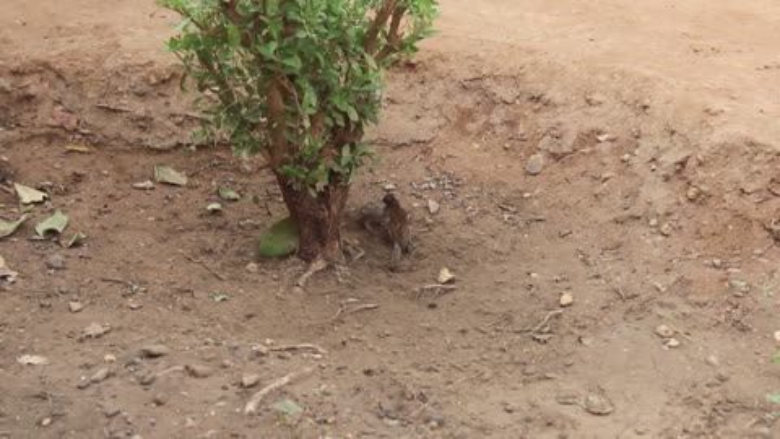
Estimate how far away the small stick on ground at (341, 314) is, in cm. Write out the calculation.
Endpoints: (310, 325), (376, 303)
True span ≈ 24.1 cm
Span in pixels = √((376 − 310)² + (325 − 303)²) = 70 px
Focal length ≈ 1020 px
Depth = focal length × true span / span in pixels = 1020 × 24.1 / 70 = 351.2 cm
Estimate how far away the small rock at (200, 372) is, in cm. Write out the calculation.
Endpoints: (184, 369), (212, 372)
True span ≈ 8.6 cm
Span in pixels = √((212 − 184)² + (372 − 369)²) = 28 px
Depth = focal length × true span / span in pixels = 1020 × 8.6 / 28 = 313.3 cm
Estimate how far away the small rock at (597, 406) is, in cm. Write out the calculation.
Endpoints: (584, 405), (614, 405)
True span ≈ 9.0 cm
Span in pixels = 614 − 584 = 30 px
Depth = focal length × true span / span in pixels = 1020 × 9.0 / 30 = 306.0 cm
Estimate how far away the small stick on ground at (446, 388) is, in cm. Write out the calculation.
Endpoints: (406, 417), (475, 373)
True span ≈ 24.4 cm
Span in pixels = √((475 − 406)² + (417 − 373)²) = 82 px
Depth = focal length × true span / span in pixels = 1020 × 24.4 / 82 = 303.5 cm
